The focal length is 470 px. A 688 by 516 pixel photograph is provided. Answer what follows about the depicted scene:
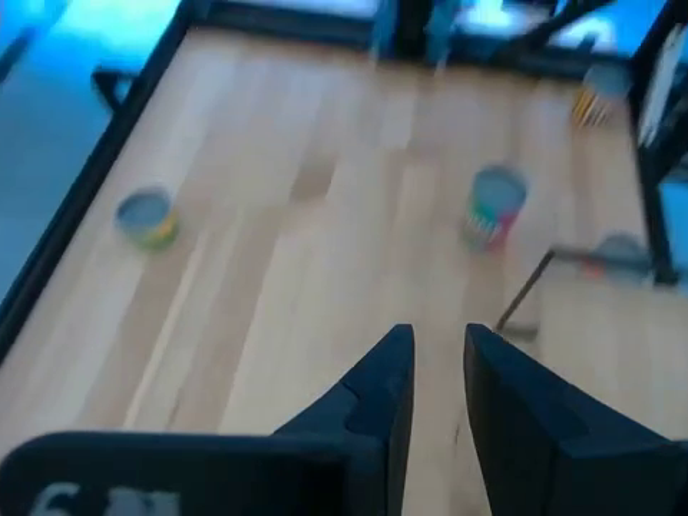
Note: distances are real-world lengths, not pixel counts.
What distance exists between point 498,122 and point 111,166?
543 mm

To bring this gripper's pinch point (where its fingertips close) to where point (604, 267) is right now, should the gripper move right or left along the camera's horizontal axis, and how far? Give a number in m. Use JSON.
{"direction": "right", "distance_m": 0.205}

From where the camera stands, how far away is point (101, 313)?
545 millimetres

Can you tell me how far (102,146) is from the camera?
653 millimetres

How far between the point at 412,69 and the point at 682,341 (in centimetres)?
55.8

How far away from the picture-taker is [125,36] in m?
2.196

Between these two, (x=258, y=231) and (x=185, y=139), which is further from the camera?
(x=185, y=139)

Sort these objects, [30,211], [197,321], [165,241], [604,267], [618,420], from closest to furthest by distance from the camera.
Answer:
[618,420] → [604,267] → [197,321] → [165,241] → [30,211]

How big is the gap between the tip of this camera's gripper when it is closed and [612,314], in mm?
326

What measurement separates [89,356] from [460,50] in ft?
2.175

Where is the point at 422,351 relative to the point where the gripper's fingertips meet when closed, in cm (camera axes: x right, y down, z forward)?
(6.5, 8.3, 39.7)

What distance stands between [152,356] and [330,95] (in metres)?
0.438

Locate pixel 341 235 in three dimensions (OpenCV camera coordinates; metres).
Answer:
(-0.001, -0.027, 0.584)

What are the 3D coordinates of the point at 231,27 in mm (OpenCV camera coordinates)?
(-181, -375, 779)

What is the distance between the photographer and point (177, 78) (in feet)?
2.404

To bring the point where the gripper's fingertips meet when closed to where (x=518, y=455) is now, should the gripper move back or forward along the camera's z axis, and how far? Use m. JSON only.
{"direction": "back", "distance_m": 0.039}

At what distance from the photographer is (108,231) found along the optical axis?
60.0cm

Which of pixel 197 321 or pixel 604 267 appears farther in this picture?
pixel 197 321

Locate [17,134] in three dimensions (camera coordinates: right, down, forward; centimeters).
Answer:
(-123.7, -47.3, 190.3)

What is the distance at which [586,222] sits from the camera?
22.82 inches

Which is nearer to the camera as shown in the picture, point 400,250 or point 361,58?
point 400,250

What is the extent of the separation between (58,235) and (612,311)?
1.987ft

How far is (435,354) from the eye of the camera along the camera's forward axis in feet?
1.651

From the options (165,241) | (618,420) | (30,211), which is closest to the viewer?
(618,420)

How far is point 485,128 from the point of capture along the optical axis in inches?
26.21

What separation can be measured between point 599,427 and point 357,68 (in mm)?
752

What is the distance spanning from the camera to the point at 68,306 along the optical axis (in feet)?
1.808
